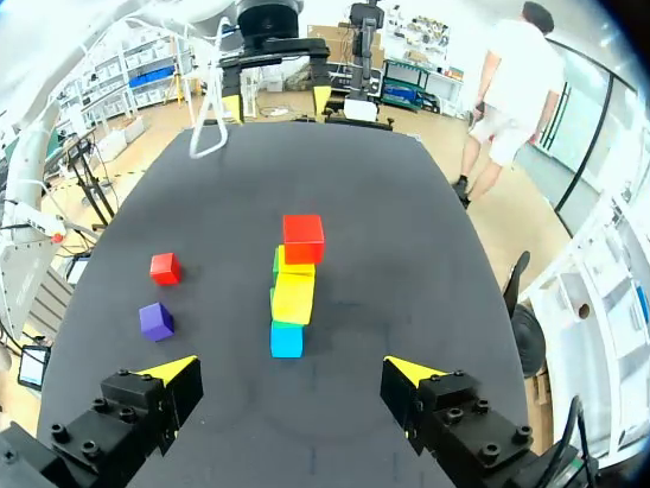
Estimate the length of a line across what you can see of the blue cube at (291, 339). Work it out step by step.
True size ≈ 3.1 cm
Opposite edges: (271, 339), (303, 339)
Size in the image = 303 − 271 = 32 px
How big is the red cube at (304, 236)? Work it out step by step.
True size ≈ 3.9 cm
Opposite edges: (304, 215), (304, 262)
Size in the image = 262 − 215 = 47 px
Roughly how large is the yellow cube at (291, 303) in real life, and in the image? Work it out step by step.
True size ≈ 3.8 cm
Opposite edges: (290, 322), (295, 275)
Size in the image = √((295 − 290)² + (322 − 275)²) = 47 px
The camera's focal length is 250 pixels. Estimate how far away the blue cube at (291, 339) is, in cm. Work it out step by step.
Distance = focal length × true size / size in the image = 250 × 3.1 / 32 = 24.2 cm
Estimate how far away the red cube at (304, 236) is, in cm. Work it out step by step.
Distance = focal length × true size / size in the image = 250 × 3.9 / 47 = 20.7 cm
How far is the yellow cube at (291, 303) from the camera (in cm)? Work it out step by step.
Distance = focal length × true size / size in the image = 250 × 3.8 / 47 = 20.2 cm
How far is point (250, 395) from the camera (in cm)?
22.7
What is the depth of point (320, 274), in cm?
31.4
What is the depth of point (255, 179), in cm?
42.8
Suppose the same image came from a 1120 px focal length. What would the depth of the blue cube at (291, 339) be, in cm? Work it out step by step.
Distance = focal length × true size / size in the image = 1120 × 3.1 / 32 = 108.5 cm
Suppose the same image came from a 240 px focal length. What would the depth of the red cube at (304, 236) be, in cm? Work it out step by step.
Distance = focal length × true size / size in the image = 240 × 3.9 / 47 = 19.9 cm
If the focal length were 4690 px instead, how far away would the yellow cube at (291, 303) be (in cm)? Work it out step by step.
Distance = focal length × true size / size in the image = 4690 × 3.8 / 47 = 379.2 cm
